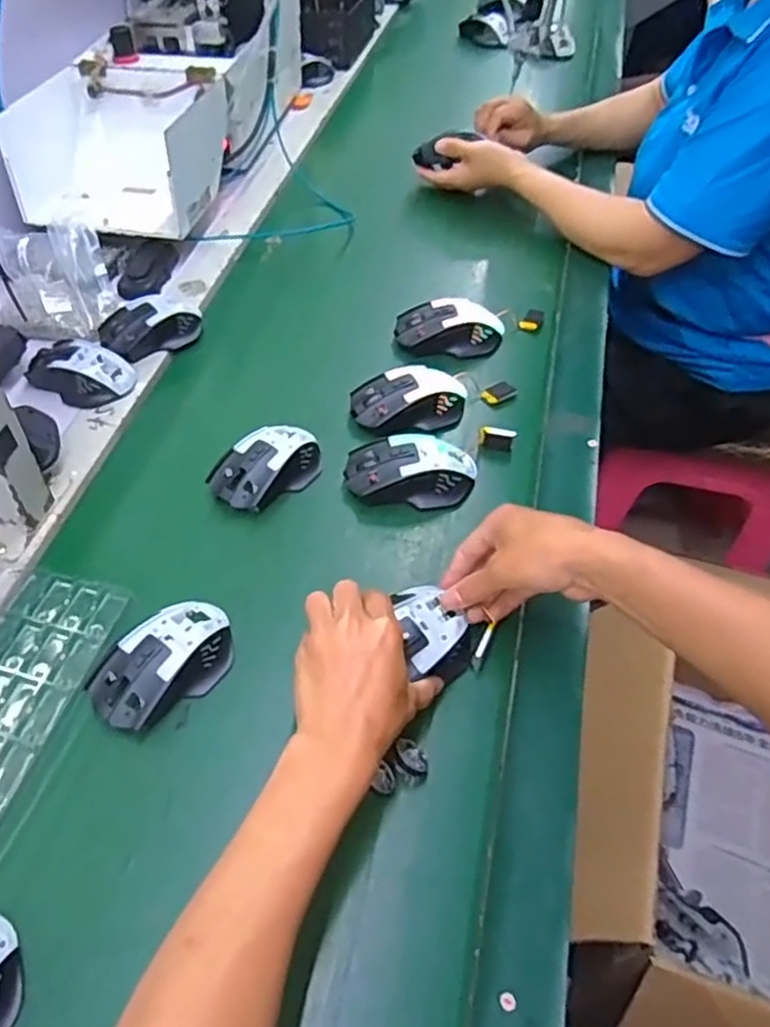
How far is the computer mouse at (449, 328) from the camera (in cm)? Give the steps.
Edge pixels: (394, 329), (505, 329)
Physical size ≈ 12.2 cm
Size in the image = 505 − 394 = 111 px
Focal length ≈ 700 px
Distance from the camera = focal length × physical size / size in the image = 700 × 12.2 / 111 = 76.9 cm
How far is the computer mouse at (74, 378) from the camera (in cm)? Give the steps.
Edge pixels: (38, 349), (128, 395)
Physical size ≈ 10.6 cm
Size in the image = √((128 − 38)² + (395 − 349)²) = 101 px
Distance from the camera = focal length × physical size / size in the image = 700 × 10.6 / 101 = 73.5 cm
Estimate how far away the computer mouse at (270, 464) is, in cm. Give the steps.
Edge pixels: (212, 494), (317, 440)
Physical size ≈ 10.9 cm
Size in the image = √((317 − 212)² + (494 − 440)²) = 118 px
Distance from the camera = focal length × physical size / size in the image = 700 × 10.9 / 118 = 64.7 cm
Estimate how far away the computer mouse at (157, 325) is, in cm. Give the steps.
Edge pixels: (99, 343), (201, 313)
Physical size ≈ 11.8 cm
Size in the image = √((201 − 99)² + (343 − 313)²) = 106 px
Distance from the camera = focal length × physical size / size in the image = 700 × 11.8 / 106 = 77.9 cm
